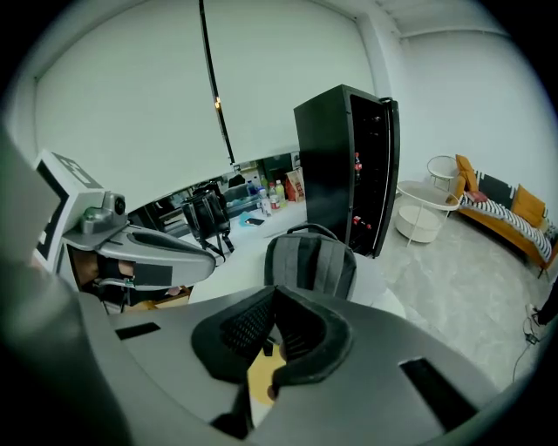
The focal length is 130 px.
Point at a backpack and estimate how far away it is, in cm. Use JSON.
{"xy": [309, 263], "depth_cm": 35.2}
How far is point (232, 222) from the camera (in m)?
0.951
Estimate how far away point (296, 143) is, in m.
0.922
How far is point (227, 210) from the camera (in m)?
1.091
